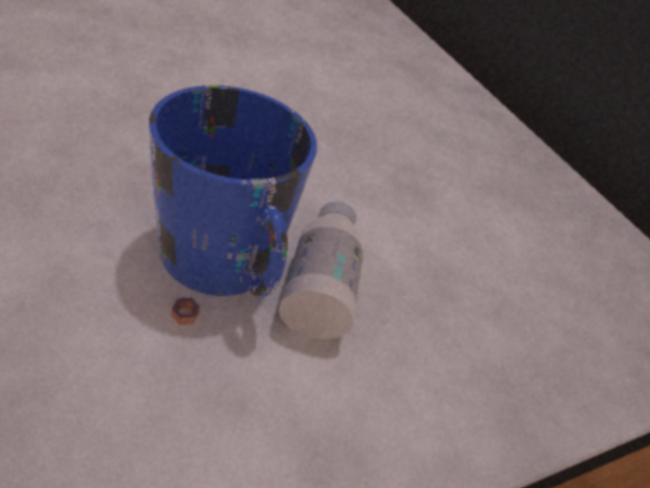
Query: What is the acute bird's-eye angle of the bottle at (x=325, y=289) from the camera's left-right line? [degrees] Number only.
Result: 81
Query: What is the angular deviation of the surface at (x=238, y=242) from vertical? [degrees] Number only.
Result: 3
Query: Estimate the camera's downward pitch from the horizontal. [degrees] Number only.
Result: 43
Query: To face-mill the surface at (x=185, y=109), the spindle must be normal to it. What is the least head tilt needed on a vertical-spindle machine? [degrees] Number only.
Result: 88
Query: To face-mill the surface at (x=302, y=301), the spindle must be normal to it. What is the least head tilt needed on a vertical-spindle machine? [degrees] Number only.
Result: 90
